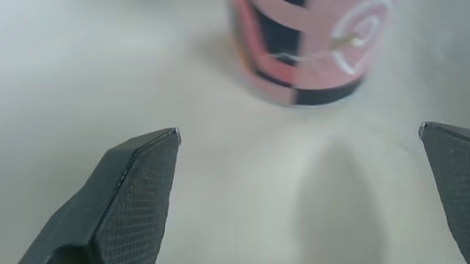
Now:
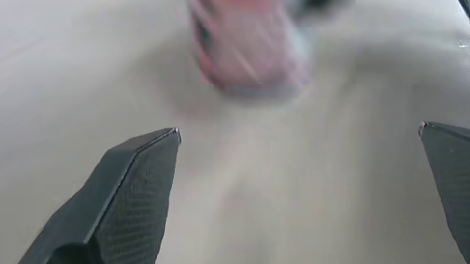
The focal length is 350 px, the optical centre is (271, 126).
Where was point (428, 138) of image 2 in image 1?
on the gripper
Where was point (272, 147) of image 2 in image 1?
hidden
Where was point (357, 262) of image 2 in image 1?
hidden
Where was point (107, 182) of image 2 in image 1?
on the gripper
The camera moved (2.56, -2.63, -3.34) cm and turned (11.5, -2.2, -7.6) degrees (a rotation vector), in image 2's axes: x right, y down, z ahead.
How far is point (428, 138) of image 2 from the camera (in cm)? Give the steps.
In image 1: it moves with the camera, so can't triangulate
Estimated depth ≈ 10.1 cm
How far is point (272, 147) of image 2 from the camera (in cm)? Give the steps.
In image 1: hidden, so can't triangulate
Estimated depth ≈ 20.9 cm
